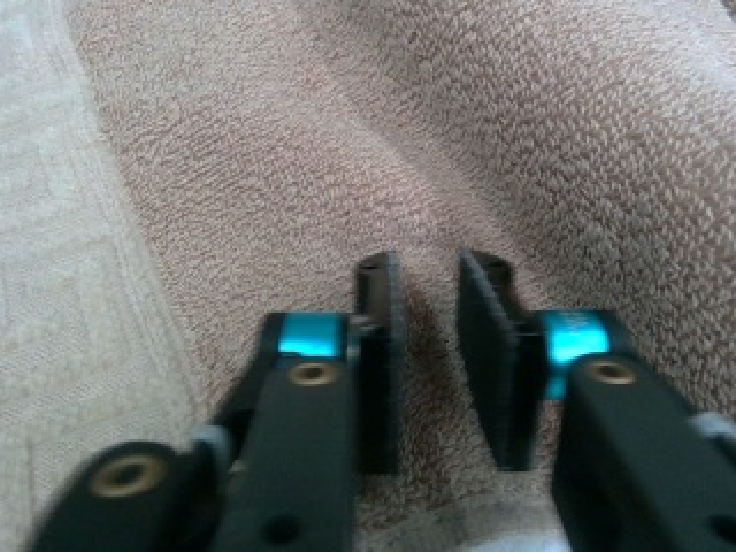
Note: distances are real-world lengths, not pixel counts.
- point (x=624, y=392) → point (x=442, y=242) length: 6.1 centimeters
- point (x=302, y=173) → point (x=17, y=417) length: 9.3 centimeters
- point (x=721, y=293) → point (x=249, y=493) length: 10.0 centimeters
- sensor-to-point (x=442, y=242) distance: 11.8 centimeters
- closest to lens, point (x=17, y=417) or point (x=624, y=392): Point (x=624, y=392)
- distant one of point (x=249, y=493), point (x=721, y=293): Point (x=721, y=293)
